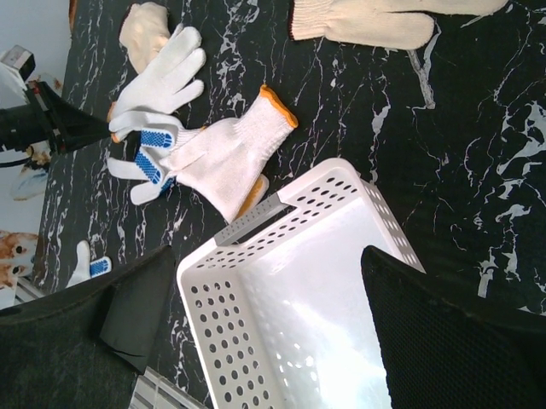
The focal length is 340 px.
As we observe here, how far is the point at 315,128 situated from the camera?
35.7cm

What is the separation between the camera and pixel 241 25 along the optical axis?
0.43 m

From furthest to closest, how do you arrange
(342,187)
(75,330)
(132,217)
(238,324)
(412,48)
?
(132,217)
(238,324)
(412,48)
(342,187)
(75,330)

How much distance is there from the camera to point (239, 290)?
383 mm

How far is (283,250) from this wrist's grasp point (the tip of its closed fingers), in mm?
217

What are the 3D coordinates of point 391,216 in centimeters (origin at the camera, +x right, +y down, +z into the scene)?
(10.3, 0.7, 29.3)

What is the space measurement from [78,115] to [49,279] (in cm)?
36.4

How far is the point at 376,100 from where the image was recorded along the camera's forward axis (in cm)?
32.2

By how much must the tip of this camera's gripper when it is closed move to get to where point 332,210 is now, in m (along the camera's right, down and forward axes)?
(0.059, -0.018, 0.174)

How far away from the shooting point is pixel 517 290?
9.72 inches

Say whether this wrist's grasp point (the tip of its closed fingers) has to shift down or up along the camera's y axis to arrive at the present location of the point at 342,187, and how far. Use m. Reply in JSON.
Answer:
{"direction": "up", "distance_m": 0.037}

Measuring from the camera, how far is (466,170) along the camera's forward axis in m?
0.27

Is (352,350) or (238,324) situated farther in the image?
(238,324)

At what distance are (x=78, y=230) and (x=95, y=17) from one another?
432 mm

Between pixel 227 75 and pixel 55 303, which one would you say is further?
pixel 227 75

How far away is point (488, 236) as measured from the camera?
0.26 m

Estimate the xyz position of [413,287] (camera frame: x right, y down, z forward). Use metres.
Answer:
(0.040, 0.023, 0.095)

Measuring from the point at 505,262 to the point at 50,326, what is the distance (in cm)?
29.0

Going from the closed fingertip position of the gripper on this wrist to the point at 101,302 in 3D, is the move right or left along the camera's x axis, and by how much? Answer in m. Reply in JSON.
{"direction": "left", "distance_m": 0.041}

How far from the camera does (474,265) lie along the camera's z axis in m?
0.26

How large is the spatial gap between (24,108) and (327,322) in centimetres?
50.7

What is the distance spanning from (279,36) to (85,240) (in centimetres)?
48.9

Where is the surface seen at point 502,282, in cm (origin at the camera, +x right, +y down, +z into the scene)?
(17.4, 5.7, 25.3)

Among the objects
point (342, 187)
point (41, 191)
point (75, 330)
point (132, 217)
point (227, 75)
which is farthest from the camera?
point (41, 191)

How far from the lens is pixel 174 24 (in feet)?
1.70

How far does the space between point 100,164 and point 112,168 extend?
8.6 centimetres
